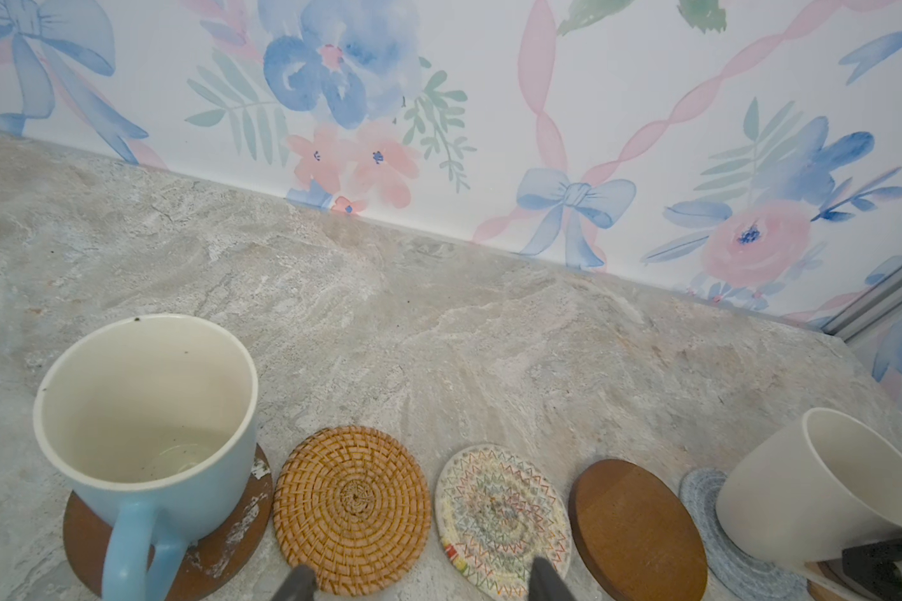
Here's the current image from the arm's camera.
Would you mind estimating how wide the rattan seen at [354, 507] is, in millimeters? -> 104 millimeters
Need to know the nearer one: the brown disc seen at [634, 528] or the light blue cup seen at [146, 400]. -> The light blue cup
Can you measure the cream mug seen at [825, 491] to the brown disc seen at [634, 528], in millimeters? -> 117 millimeters
